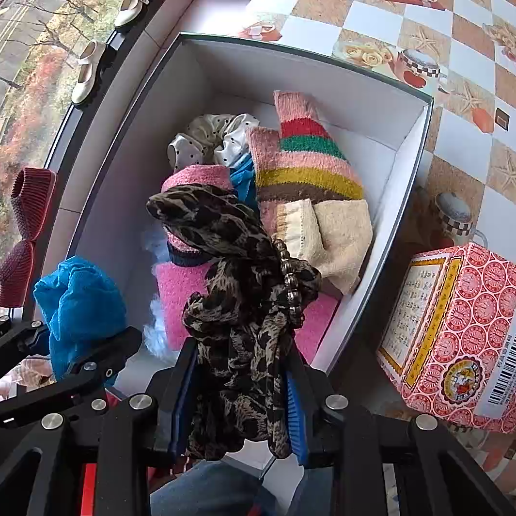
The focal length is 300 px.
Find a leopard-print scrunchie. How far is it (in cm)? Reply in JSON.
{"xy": [239, 325], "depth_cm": 10.4}
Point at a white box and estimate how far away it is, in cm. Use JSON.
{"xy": [376, 117], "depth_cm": 20.3}
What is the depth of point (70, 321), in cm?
13.8
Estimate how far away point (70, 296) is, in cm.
13.9
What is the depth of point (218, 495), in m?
0.302
